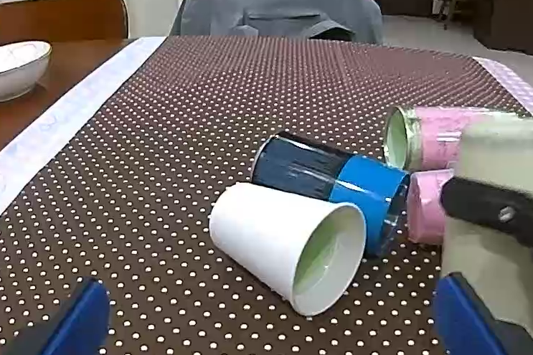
Looking at this image, is the white paper cup seen at column 288, row 244 too wide for a gripper whose fingers open to 10 centimeters? no
Measured from the white paper cup seen at column 288, row 244, is the dark blue cup seen at column 331, row 180 up or down in the camera frame? up
